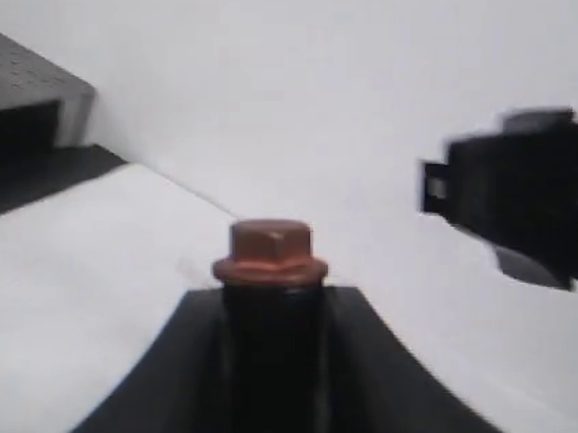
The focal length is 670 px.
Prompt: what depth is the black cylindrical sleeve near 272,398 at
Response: From where the picture was taken, the black cylindrical sleeve near 272,398 is about 10.8 centimeters away.

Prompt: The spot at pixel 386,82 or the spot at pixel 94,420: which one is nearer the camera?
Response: Out of the spot at pixel 386,82 and the spot at pixel 94,420, closest to the camera is the spot at pixel 94,420.

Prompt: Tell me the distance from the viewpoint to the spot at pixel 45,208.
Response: The picture puts the spot at pixel 45,208 at a depth of 67.6 centimeters.

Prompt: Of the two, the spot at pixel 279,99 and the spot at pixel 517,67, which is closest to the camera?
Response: From the camera's viewpoint, the closer of the spot at pixel 279,99 and the spot at pixel 517,67 is the spot at pixel 517,67.

